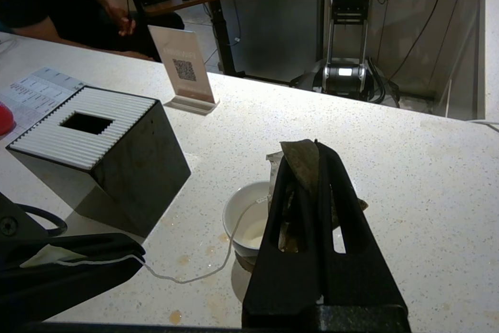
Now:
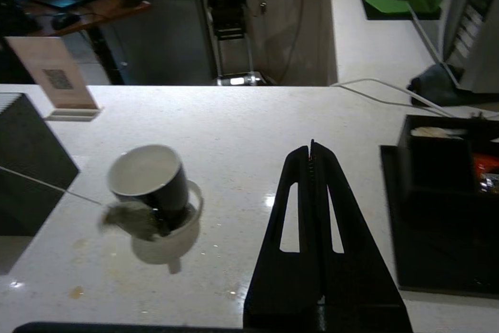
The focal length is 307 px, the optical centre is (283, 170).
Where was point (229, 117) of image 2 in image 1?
[347, 141]
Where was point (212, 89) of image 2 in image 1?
[330, 99]
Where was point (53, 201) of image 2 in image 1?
[165, 205]
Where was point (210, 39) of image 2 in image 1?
[323, 20]
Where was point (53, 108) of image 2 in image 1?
[174, 94]
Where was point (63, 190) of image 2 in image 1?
[174, 194]
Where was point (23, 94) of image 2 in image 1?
[157, 101]
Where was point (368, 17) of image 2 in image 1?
out of view
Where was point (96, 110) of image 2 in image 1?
[212, 104]
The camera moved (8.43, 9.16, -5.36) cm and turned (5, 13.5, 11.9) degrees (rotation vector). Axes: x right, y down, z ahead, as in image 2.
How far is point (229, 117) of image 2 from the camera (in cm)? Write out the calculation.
Match in image 1: (347, 141)
Lens distortion: small
With the camera's turn undone = (347, 141) rotated by (-5, -13.5, -11.9) degrees = (270, 163)
Shift in y = 163 − 117 = 46 px
Pixels from centre = 163 − 170 = -7 px
Depth = (focal length × move down − pixels from centre × move ahead) / shift = (307 × 9.16 − (-7) × (-5.36)) / 46 = (2812.12 − 37.52) / 46 = 2774.6 / 46 = 60.3 cm
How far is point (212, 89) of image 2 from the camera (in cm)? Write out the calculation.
Match in image 1: (330, 99)
Lens distortion: small
With the camera's turn undone = (330, 99) rotated by (-5, -13.5, -11.9) degrees = (245, 126)
Shift in y = 126 − 89 = 37 px
Pixels from centre = 126 − 170 = -44 px
Depth = (focal length × move down − pixels from centre × move ahead) / shift = (307 × 9.16 − (-44) × (-5.36)) / 37 = (2812.12 − 235.84) / 37 = 2576.28 / 37 = 69.6 cm
